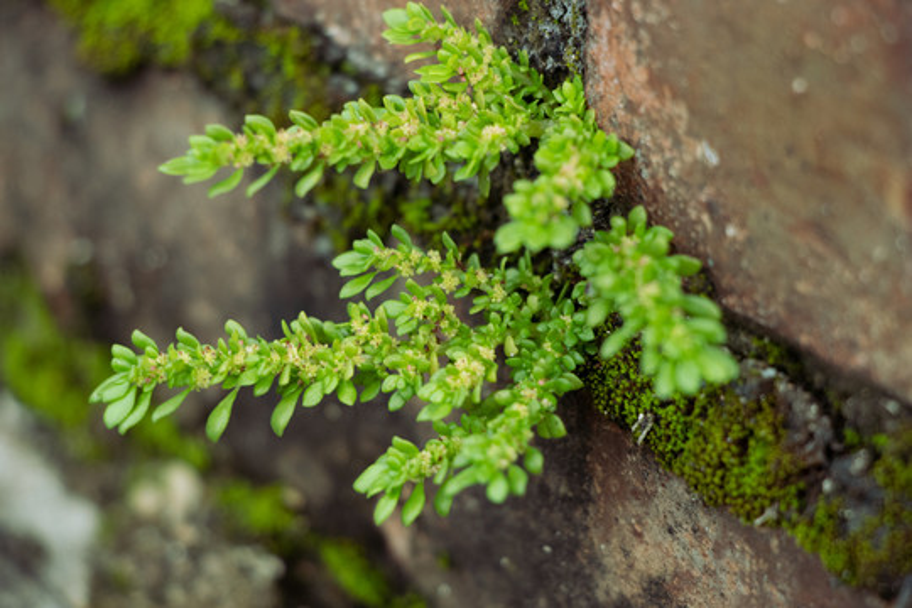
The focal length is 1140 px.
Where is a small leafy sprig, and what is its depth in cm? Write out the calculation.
Pixel: (396, 369)
Edges: (92, 396), (581, 362)
Size in pixels = sqrt((581 - 92)^2 + (396 - 362)^2) = 490 px
Real size ≈ 6.0 cm
Distance from the camera = focal length * real size / size in pixels = 1140 * 6.0 / 490 = 14.0 cm
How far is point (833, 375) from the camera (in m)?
0.131
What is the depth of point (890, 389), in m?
0.124
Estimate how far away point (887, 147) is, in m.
0.114
